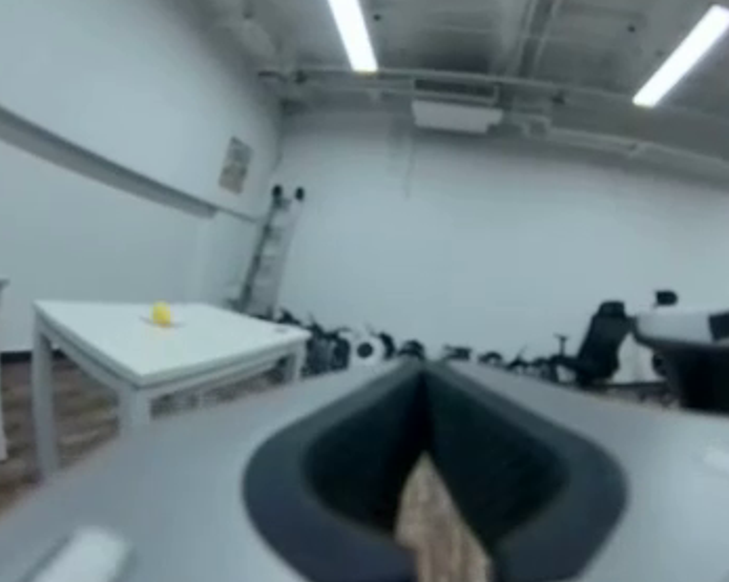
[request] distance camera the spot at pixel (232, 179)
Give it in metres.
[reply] 3.311 m.
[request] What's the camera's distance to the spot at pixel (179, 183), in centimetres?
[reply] 263.9 cm.
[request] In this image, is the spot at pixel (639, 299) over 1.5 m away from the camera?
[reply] Yes.
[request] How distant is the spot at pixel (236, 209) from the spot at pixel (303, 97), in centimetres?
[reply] 163.9 cm.
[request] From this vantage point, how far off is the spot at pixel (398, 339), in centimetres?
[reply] 374.2 cm.
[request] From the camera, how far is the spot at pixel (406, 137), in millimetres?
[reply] 3630 mm.
